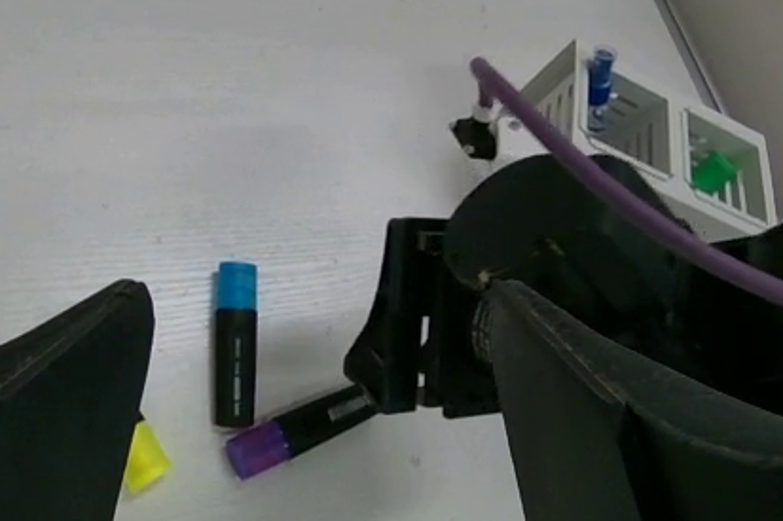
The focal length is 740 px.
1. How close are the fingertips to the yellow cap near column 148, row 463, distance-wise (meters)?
0.310
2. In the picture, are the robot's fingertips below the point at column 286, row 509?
no
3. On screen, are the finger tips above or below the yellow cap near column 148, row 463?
above
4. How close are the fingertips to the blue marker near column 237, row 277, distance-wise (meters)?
0.337
